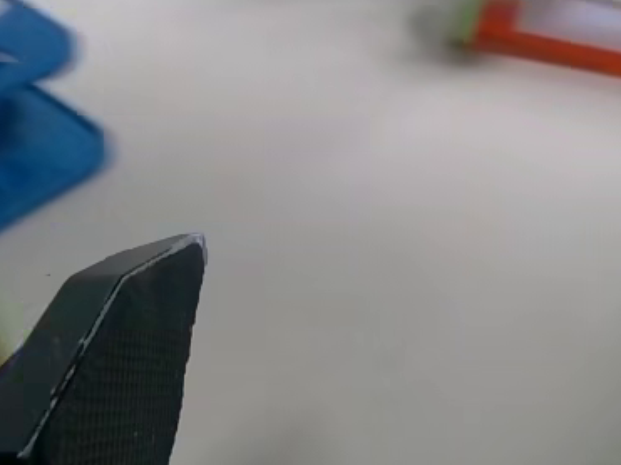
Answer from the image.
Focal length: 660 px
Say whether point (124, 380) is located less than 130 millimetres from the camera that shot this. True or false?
True.
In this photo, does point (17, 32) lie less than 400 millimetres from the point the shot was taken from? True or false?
True.
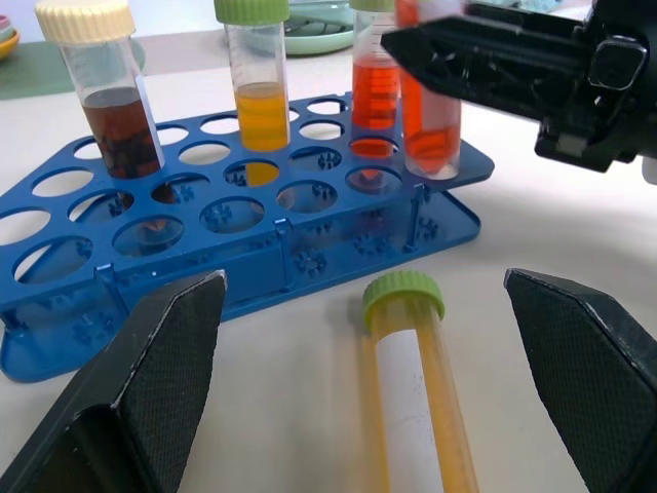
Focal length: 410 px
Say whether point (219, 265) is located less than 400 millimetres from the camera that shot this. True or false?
True.
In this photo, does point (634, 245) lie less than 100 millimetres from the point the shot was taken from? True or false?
False.
